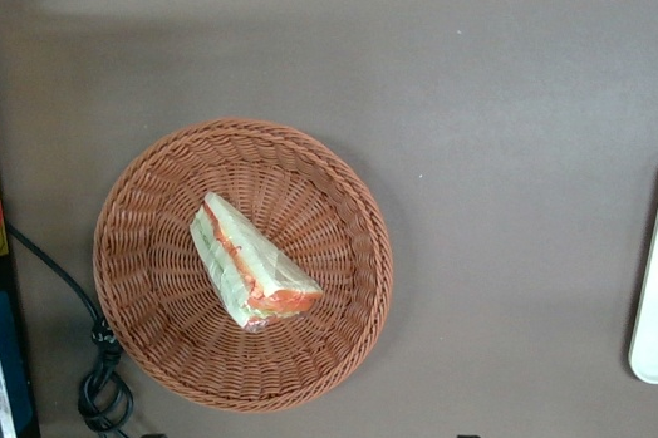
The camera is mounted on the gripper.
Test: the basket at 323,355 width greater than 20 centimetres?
yes

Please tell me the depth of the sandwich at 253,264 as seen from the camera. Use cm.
approximately 41.8 centimetres

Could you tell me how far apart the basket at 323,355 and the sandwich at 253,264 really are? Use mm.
approximately 150 millimetres

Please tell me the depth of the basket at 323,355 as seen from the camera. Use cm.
approximately 52.2 centimetres

